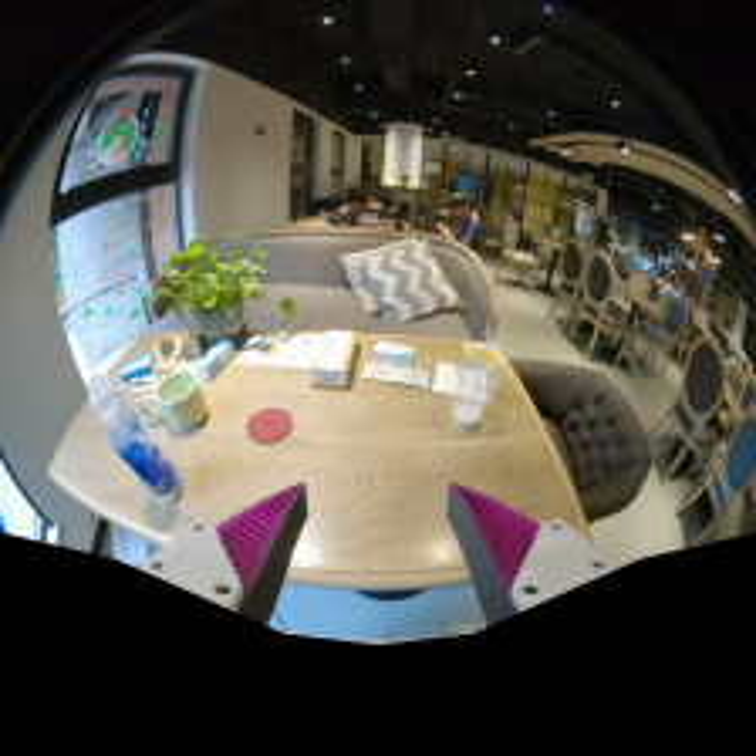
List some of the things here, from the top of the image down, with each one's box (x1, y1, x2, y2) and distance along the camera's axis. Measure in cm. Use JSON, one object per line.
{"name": "white cylindrical lamp", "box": [381, 122, 422, 189], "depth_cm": 393.8}
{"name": "wooden dining chair", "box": [496, 213, 540, 284], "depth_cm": 332.6}
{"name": "green potted plant", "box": [594, 216, 611, 250], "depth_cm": 418.3}
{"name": "gray sofa", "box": [152, 226, 500, 338], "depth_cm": 159.9}
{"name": "green potted plant", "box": [152, 233, 297, 341], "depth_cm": 59.2}
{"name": "gray zigzag pillow", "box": [341, 236, 418, 317], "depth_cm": 148.4}
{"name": "gray zigzag pillow", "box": [358, 240, 462, 324], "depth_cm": 136.5}
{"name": "wooden dining chair", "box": [550, 240, 587, 321], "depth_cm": 232.7}
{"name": "wooden dining chair", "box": [567, 253, 631, 364], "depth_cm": 195.0}
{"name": "white box", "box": [310, 331, 358, 388], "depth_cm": 59.7}
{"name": "white box", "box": [371, 341, 415, 368], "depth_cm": 71.0}
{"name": "gray tufted armchair", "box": [510, 361, 651, 520], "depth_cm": 80.5}
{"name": "clear drinking glass", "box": [452, 361, 503, 425], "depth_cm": 49.9}
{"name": "light green mug", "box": [142, 371, 209, 435], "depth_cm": 44.5}
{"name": "red round coaster", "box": [246, 408, 294, 446], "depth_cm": 52.1}

